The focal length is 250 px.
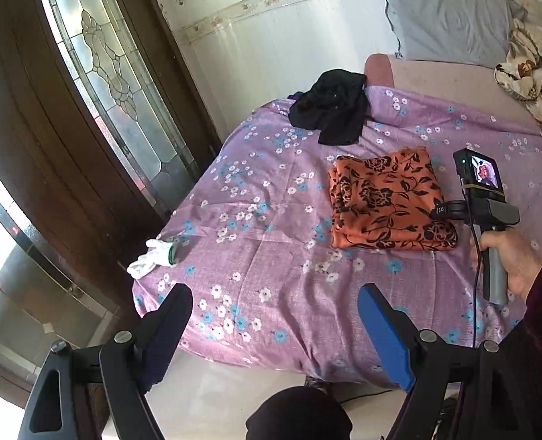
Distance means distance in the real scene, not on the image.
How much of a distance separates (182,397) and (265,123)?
112.8cm

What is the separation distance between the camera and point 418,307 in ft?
1.034

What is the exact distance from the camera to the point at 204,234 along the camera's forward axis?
1.927 ft

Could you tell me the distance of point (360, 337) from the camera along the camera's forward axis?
0.325m

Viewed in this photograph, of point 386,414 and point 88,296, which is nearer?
point 386,414

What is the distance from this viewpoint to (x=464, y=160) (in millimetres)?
267

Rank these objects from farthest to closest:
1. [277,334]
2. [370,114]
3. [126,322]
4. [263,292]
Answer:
[126,322], [370,114], [263,292], [277,334]

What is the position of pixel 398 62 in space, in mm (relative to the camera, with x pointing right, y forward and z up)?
(458, 669, 569)

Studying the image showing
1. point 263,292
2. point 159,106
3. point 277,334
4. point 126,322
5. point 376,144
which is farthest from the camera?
point 159,106

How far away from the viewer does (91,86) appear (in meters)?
0.639

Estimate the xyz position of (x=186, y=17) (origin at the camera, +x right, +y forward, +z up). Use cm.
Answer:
(-43.8, 88.9, 103.9)

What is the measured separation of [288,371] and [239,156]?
26.45 inches

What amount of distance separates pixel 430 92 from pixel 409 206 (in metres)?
0.502

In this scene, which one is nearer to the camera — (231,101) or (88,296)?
(88,296)

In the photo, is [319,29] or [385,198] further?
[319,29]

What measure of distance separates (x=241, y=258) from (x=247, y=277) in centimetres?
4.8

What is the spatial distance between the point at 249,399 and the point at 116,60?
1.386 m

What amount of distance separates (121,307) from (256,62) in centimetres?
126.2

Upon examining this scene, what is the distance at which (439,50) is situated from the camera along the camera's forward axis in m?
0.575

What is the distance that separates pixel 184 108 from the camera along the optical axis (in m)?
1.097

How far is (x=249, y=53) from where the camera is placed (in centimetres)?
99.6

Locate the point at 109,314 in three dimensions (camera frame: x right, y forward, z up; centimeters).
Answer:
(-64.5, 77.5, -37.5)

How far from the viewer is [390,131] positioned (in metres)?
0.669
